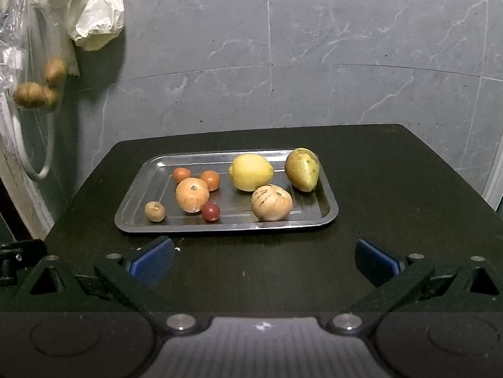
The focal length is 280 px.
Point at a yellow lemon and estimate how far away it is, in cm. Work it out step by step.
Position in the image: (250, 172)
Edges: (231, 181), (269, 162)
Apparent size = √((269 - 231)² + (181 - 162)²) = 42 px
Real size ≈ 5.7 cm
Depth = focal length · real size / apparent size = 280 · 5.7 / 42 = 38.0 cm
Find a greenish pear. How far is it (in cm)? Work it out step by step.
Position in the image: (302, 170)
Edges: (302, 148), (302, 192)
Apparent size = 192 - 148 = 44 px
Real size ≈ 6.2 cm
Depth = focal length · real size / apparent size = 280 · 6.2 / 44 = 39.5 cm
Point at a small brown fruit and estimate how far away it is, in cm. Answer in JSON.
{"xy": [155, 211], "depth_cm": 33.9}
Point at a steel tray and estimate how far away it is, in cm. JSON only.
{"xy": [136, 207], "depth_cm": 37.0}
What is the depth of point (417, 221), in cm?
32.1
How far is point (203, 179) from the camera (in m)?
0.397
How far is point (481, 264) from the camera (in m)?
0.068
